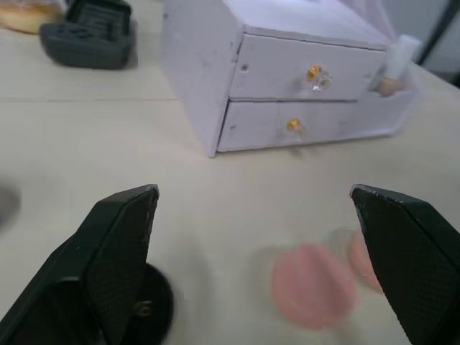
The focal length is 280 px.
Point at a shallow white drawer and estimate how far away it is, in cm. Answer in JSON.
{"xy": [274, 66], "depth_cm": 22.4}
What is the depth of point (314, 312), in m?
0.179
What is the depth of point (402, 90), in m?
0.350
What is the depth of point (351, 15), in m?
0.332
